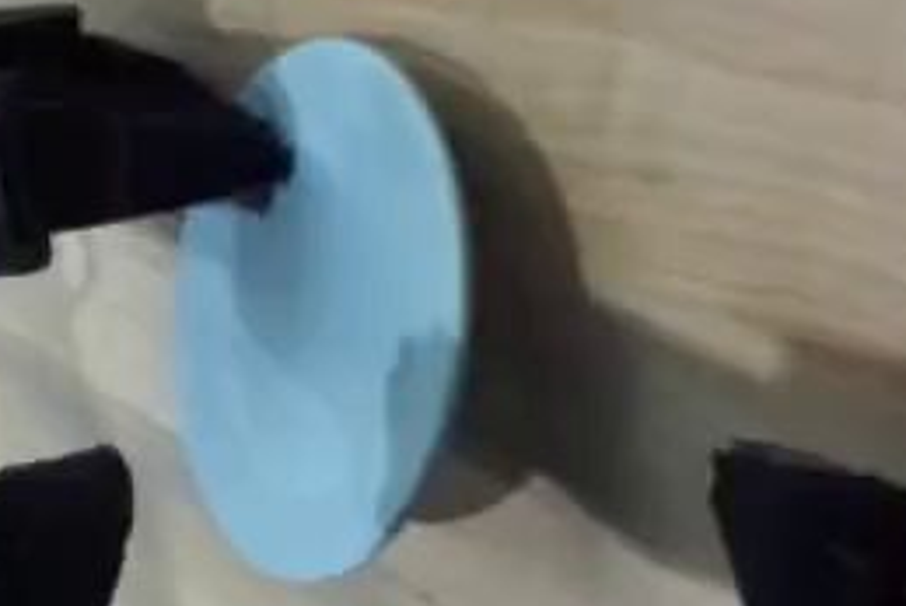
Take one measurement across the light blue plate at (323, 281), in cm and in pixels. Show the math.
True size ≈ 11.1 cm
Edges: (321, 40), (321, 576)
Size in pixels = 576 - 40 = 536 px
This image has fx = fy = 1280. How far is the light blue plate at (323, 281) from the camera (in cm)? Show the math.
Distance from the camera = focal length · true size / size in pixels = 1280 · 11.1 / 536 = 26.5 cm
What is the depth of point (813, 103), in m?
0.21
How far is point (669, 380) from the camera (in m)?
0.24
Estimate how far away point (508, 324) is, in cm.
26.5
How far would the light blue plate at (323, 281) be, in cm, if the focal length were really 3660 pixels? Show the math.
Distance from the camera = focal length · true size / size in pixels = 3660 · 11.1 / 536 = 75.8 cm
